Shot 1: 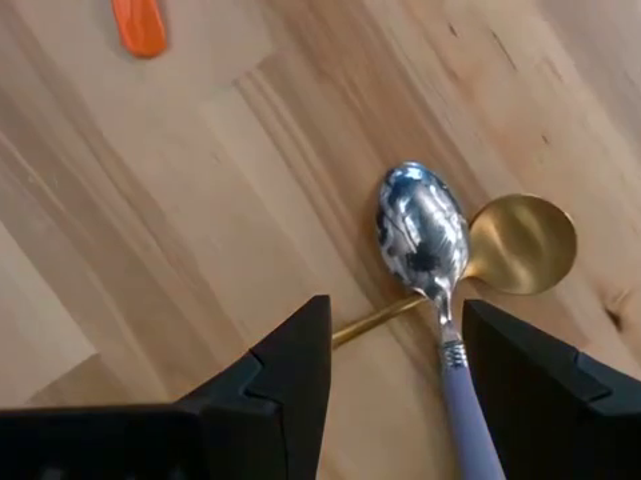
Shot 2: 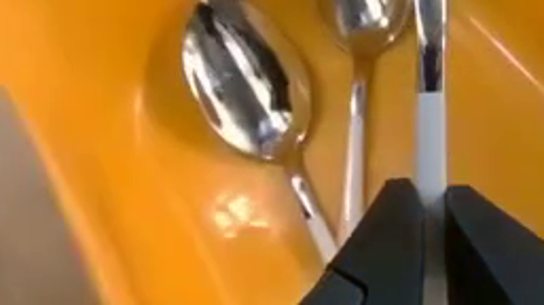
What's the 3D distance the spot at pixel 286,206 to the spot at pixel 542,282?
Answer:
It comes to 5.2 in.
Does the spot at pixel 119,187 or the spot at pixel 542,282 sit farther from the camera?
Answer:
The spot at pixel 119,187 lies farther out.
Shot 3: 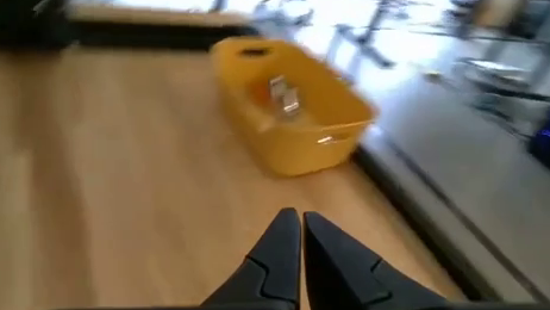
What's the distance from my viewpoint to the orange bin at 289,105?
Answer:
It's about 21.7 in away.
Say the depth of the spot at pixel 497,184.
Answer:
The spot at pixel 497,184 sits about 84.4 in away.
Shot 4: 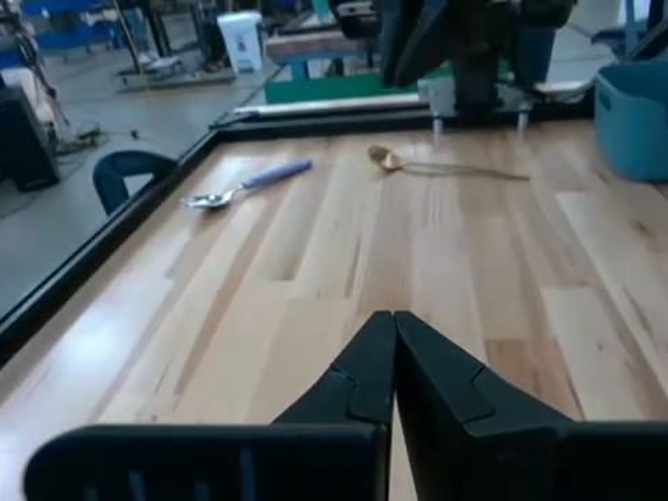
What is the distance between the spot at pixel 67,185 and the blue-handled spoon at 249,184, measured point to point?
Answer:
Around 126.5 in, point to point.
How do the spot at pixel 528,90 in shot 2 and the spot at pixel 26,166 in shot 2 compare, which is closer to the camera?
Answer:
The spot at pixel 528,90 in shot 2 is closest.
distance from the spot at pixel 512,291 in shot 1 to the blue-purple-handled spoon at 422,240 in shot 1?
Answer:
~1.7 in
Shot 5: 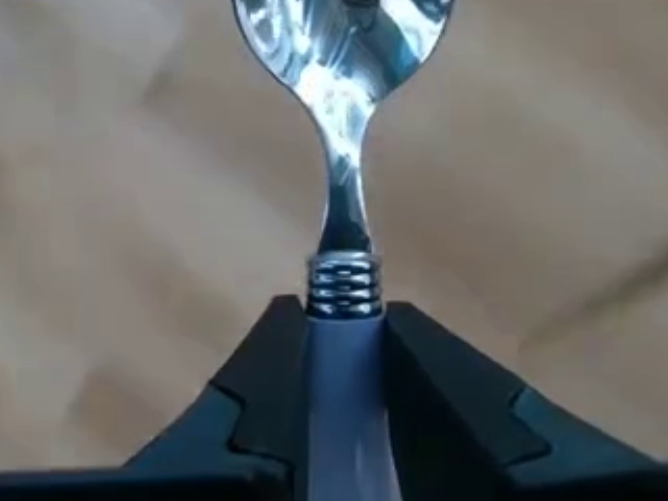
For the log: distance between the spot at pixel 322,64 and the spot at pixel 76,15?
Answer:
Roughly 8.1 in in a straight line.
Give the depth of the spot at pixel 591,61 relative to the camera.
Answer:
Close to 9.0 in.
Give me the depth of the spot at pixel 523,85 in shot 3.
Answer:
Maybe 123.1 in.
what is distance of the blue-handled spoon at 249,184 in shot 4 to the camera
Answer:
Depth: 20.1 in.
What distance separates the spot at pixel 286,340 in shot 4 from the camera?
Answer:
11.8 in or so.
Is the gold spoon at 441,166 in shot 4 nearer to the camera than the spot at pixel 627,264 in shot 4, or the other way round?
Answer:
The closer one is the spot at pixel 627,264 in shot 4.
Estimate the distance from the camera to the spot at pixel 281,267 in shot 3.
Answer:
Approximately 2.7 in.
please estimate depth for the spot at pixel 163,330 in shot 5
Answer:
Estimated at 11.0 in.
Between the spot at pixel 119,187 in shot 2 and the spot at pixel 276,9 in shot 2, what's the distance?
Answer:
Just about 2.9 in.
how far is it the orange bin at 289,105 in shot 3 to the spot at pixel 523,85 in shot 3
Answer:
Around 129.6 in, point to point.
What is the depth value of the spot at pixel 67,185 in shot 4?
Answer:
It's 125.2 in away.
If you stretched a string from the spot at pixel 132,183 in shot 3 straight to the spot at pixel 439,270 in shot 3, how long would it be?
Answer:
I'd say 12.8 in.
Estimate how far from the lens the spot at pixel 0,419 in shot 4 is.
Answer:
Close to 10.8 in.
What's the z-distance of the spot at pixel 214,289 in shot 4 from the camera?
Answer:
Looks like 14.2 in.
